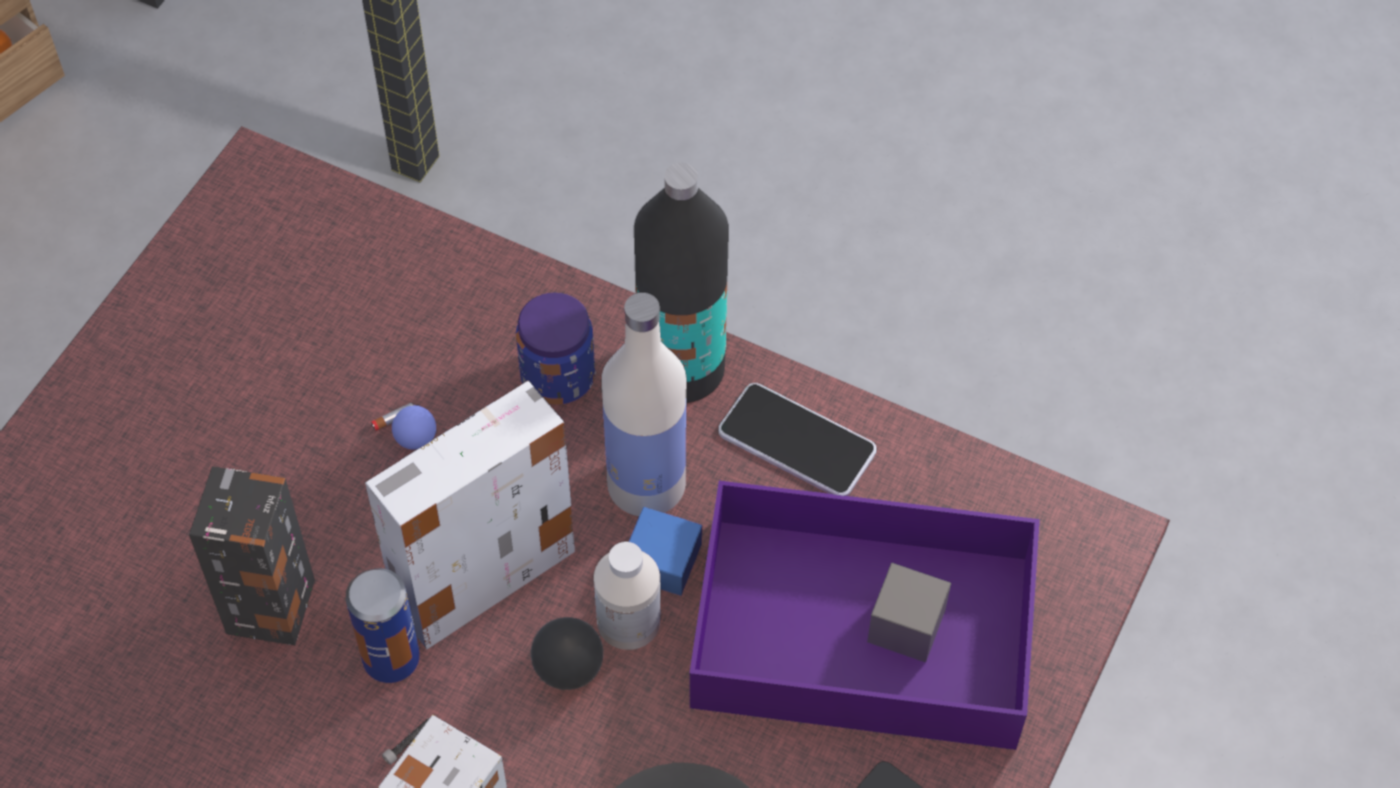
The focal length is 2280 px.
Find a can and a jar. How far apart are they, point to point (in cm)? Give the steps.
Can: pixel (383, 625), depth ≈ 200.1 cm
Jar: pixel (556, 347), depth ≈ 218.5 cm
Gap in the image plane ≈ 28.5 cm
Depth gap = 218.5 - 200.1 = 18.4 cm
Distance = √(gap in the image plane² + depth gap²) = √(28.5² + 18.4²) = 33.9 cm
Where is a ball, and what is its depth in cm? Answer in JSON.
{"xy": [413, 427], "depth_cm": 220.4}
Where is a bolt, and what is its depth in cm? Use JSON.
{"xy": [402, 745], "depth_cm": 206.1}
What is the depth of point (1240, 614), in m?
3.205
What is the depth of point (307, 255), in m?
2.362
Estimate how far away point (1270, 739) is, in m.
3.104
